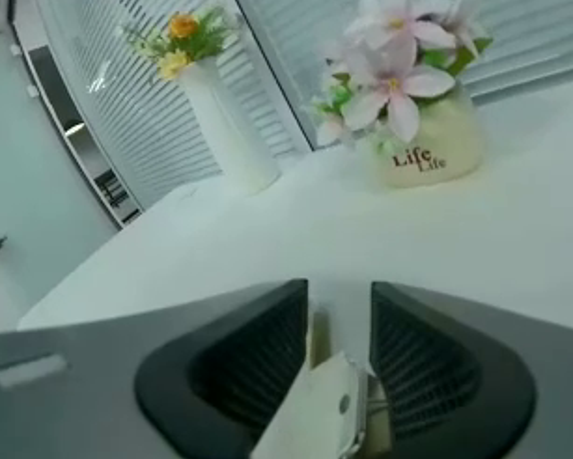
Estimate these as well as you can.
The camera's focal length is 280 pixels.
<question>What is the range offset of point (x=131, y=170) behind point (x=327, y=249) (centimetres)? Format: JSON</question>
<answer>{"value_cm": 82.4}</answer>
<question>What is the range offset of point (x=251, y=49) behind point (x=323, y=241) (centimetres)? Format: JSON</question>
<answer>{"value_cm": 13.4}</answer>
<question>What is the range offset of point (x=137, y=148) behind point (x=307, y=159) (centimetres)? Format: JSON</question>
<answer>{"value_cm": 45.6}</answer>
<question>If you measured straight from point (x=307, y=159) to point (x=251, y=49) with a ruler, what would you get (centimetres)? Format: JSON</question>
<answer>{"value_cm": 22.9}</answer>
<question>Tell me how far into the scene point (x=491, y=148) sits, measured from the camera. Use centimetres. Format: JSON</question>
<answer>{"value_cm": 24.9}</answer>
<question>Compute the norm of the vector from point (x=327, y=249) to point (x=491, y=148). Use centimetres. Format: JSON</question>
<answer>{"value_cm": 21.1}</answer>
